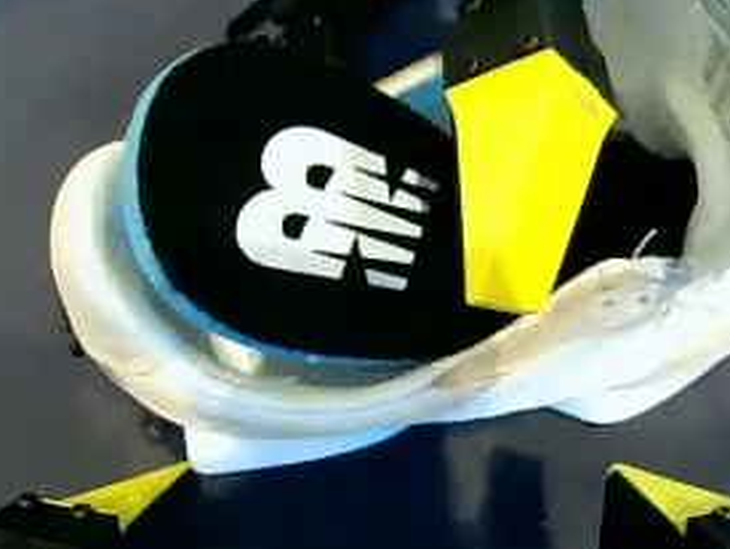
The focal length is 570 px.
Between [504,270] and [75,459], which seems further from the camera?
[75,459]

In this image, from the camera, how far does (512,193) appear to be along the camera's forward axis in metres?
0.09

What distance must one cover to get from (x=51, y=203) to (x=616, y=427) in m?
0.26

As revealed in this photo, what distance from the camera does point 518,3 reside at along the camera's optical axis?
9.0cm

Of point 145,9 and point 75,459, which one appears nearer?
point 75,459

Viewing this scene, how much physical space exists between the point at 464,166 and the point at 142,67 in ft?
0.74

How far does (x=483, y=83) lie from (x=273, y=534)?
167mm

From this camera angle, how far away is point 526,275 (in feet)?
0.29

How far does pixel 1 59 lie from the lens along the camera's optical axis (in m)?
0.26

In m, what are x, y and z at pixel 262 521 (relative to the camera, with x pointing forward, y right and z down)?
(0.189, -0.038, 0.089)

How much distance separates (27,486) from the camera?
18.7 centimetres

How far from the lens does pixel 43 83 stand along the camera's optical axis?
0.25 metres

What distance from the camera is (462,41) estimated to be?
96 mm

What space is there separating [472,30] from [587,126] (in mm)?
27

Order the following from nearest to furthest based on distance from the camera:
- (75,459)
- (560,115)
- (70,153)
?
(560,115)
(75,459)
(70,153)

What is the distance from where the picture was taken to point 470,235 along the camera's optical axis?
3.61 inches

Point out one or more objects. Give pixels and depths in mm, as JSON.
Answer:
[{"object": "insole", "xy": [291, 209], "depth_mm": 90}]

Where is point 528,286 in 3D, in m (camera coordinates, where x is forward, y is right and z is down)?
(0.089, 0.027, 0.002)
